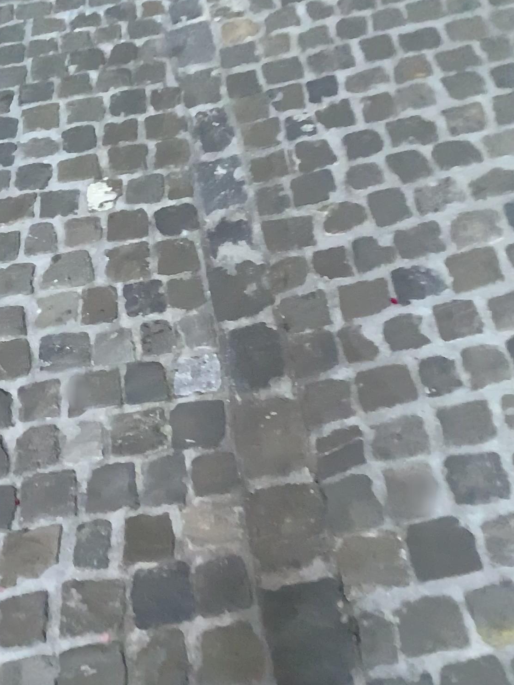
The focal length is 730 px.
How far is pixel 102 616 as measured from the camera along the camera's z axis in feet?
3.74

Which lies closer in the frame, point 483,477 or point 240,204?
point 483,477

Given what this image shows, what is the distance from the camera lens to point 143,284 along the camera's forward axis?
4.99 ft

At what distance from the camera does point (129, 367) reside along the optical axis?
1.41 m

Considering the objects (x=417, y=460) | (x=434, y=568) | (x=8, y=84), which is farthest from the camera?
(x=8, y=84)

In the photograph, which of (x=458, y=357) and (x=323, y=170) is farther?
(x=323, y=170)

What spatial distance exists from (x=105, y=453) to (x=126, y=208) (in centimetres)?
62

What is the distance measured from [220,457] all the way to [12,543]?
38cm

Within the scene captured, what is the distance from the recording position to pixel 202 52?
1.96 metres

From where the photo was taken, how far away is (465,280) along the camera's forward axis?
140cm

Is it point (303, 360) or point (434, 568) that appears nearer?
point (434, 568)

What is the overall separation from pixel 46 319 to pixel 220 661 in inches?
30.2

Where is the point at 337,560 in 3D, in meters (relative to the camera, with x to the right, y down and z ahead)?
(0.13, 0.35, 1.15)

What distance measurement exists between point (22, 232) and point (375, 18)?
1.05 m

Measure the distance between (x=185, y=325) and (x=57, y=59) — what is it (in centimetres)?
102

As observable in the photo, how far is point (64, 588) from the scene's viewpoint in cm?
117

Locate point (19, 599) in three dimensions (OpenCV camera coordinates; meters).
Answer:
(-0.39, 0.42, 1.17)

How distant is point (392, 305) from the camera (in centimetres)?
140

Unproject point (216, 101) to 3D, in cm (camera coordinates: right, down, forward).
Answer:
(-10, -61, 184)

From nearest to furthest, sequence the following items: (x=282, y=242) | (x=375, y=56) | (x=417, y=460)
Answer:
(x=417, y=460) → (x=282, y=242) → (x=375, y=56)

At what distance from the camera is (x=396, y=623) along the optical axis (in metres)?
1.08

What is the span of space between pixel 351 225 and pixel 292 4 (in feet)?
2.74

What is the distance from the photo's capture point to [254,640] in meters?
1.09
